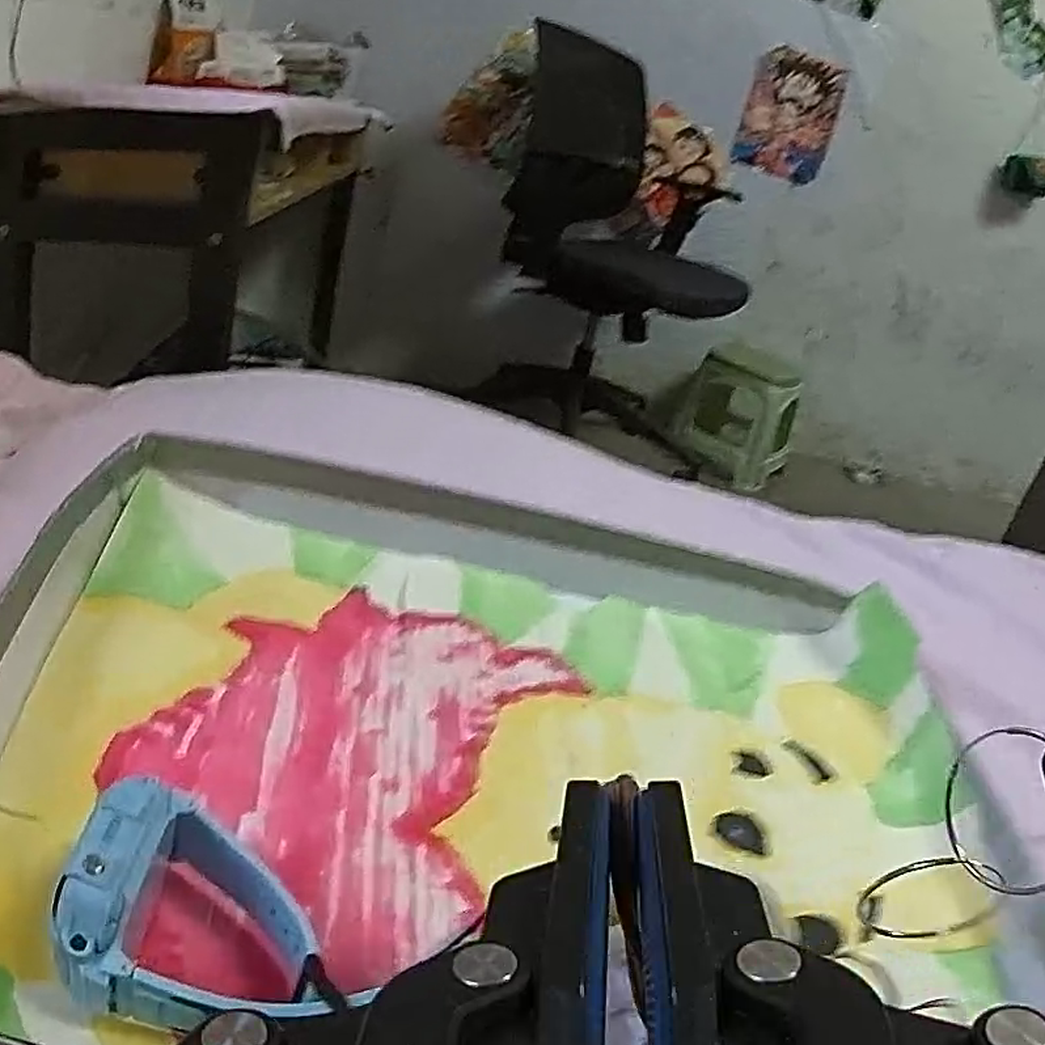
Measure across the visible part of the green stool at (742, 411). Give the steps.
True span ≈ 34.0 cm
Edges: (716, 470), (769, 353)
Apparent span = √((769 - 716)² + (470 - 353)²) = 128 px
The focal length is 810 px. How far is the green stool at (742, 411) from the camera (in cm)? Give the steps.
Depth = focal length · true span / apparent span = 810 · 34.0 / 128 = 215.2 cm
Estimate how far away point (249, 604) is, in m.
0.277
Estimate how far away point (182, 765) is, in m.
0.211
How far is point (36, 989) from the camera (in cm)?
13.7
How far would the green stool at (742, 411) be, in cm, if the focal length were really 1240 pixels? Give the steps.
Depth = focal length · true span / apparent span = 1240 · 34.0 / 128 = 329.4 cm
